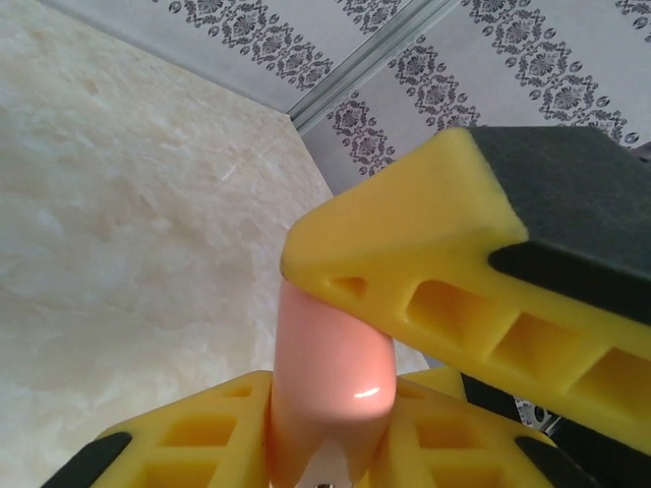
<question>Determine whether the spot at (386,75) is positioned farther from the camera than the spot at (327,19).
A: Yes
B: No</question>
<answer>A</answer>
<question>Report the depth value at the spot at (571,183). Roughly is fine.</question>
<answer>6 centimetres</answer>
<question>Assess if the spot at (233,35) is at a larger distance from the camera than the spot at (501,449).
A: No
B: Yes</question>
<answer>B</answer>
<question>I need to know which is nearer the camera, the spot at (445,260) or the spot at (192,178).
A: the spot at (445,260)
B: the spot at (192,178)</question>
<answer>A</answer>
